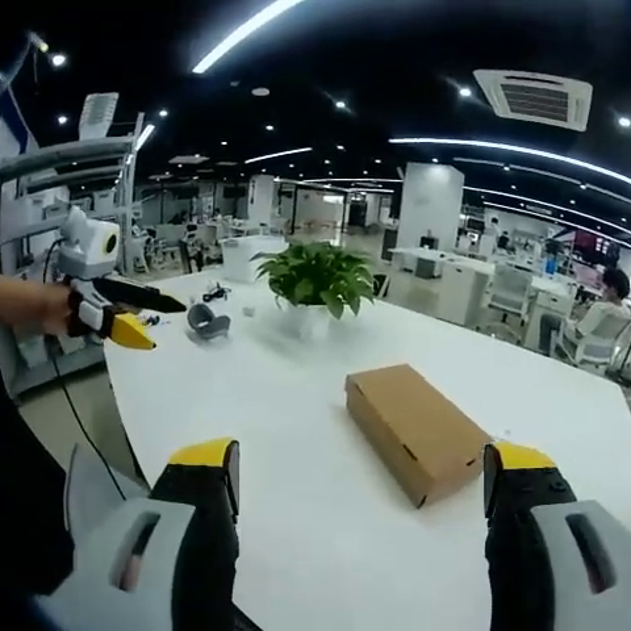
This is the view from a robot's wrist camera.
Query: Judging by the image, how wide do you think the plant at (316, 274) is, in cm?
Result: 20 cm.
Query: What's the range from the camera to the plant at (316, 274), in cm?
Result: 79 cm.
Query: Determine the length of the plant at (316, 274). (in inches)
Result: 14 in.
